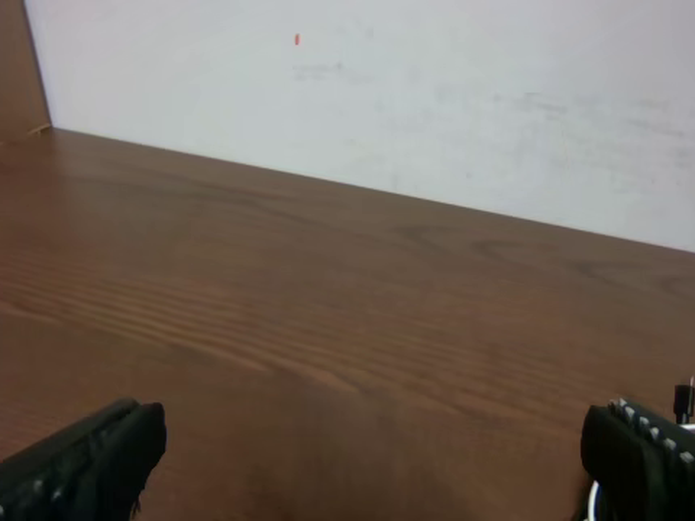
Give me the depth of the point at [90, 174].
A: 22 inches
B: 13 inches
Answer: A: 22 inches
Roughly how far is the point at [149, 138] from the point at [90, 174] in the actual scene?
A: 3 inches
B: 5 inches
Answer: B: 5 inches
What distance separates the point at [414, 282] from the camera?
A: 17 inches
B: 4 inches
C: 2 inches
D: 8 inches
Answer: A: 17 inches
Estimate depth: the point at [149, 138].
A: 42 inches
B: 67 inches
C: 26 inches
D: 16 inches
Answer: C: 26 inches
